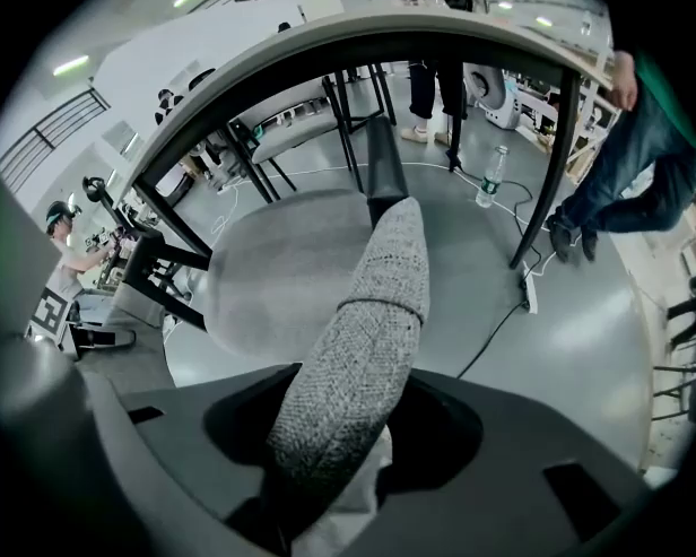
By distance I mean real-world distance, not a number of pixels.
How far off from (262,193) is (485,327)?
1309 millimetres

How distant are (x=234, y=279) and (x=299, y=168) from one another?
1.351 meters

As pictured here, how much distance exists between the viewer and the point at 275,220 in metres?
0.349

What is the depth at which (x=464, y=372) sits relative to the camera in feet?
1.598

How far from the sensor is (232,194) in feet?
4.807

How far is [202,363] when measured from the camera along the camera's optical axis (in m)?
0.794

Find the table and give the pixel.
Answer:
(327, 41)

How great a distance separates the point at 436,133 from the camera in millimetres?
1049

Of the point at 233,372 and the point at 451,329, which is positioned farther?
the point at 233,372

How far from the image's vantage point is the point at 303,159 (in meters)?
1.336

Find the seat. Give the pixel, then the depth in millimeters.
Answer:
(281,273), 293 millimeters

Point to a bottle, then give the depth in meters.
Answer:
(489, 176), 0.590 meters

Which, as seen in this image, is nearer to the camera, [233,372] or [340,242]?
[340,242]

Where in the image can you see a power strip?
(529,294)

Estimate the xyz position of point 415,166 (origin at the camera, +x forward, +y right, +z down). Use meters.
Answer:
(0.962, 0.443, -0.735)

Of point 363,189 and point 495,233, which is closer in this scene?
point 495,233

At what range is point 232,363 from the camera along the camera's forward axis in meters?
0.753

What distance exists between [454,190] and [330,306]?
100.1 cm

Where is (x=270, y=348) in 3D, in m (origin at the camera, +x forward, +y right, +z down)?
(0.252, -0.127, 0.115)

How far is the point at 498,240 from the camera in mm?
641

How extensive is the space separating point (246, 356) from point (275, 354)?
6.7 centimetres
